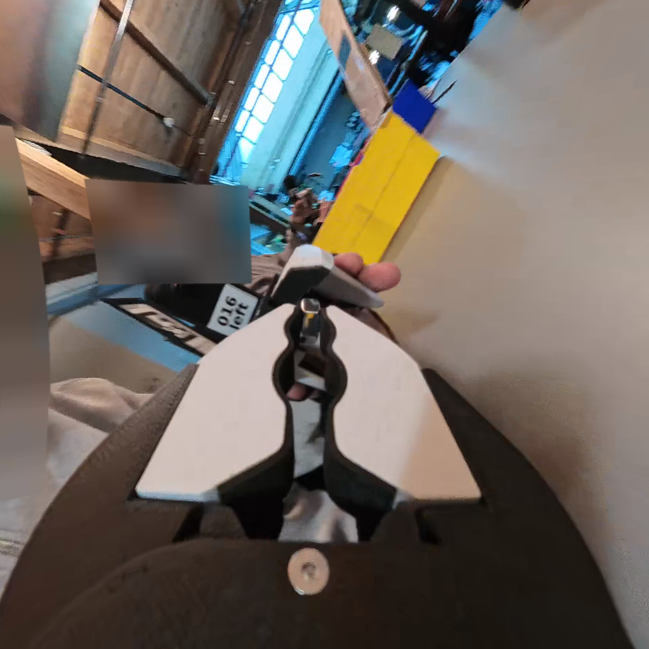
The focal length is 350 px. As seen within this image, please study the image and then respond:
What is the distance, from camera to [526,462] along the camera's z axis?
0.07 metres

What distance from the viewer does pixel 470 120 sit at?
0.51 metres

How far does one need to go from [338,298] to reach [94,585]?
0.530 feet

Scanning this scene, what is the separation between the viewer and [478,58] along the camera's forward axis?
70.3cm

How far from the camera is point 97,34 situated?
320.4 cm

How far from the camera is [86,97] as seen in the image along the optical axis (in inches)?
136.86

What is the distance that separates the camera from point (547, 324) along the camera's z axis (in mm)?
181

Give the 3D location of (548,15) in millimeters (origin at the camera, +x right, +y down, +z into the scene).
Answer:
(262, -364, 431)

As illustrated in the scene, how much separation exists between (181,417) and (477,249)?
276 millimetres

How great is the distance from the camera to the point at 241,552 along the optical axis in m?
0.05

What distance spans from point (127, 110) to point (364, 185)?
4.92 metres

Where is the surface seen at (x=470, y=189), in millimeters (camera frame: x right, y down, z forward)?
(150, -139, 374)

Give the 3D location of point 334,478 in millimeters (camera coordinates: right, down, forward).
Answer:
(2, 34, 75)

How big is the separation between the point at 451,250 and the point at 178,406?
1.027 feet

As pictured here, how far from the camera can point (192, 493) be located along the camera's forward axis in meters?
0.06

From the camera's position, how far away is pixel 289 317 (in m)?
0.12

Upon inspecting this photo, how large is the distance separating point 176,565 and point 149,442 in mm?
29

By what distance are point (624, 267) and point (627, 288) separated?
0.01m
